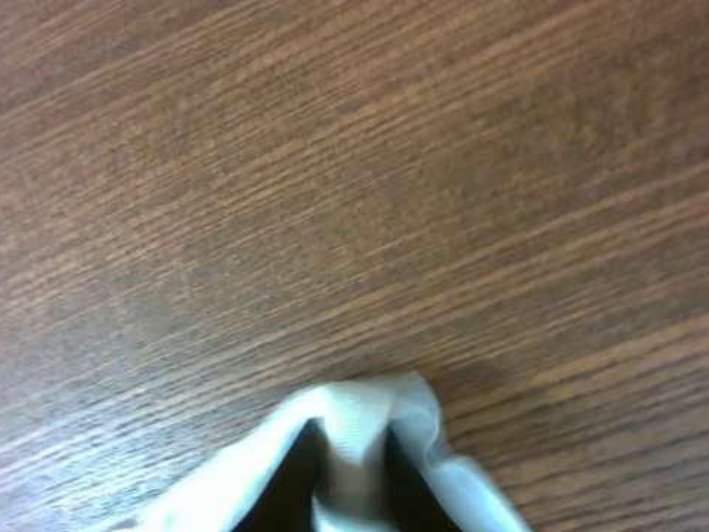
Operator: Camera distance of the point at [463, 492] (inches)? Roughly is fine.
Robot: 4 in
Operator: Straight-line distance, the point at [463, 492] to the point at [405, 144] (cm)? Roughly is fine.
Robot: 8 cm
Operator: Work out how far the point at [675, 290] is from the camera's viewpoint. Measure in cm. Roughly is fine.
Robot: 9 cm
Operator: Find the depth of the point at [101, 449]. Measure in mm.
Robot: 117 mm
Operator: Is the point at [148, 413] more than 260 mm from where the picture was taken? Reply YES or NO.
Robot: NO
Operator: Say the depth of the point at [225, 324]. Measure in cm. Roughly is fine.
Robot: 12 cm
